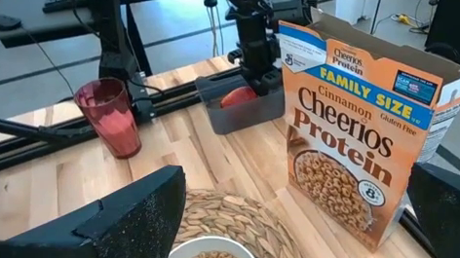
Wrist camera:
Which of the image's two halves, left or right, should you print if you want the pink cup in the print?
Left.

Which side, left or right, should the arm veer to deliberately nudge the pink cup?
Left.

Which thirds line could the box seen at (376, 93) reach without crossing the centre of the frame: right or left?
Right.

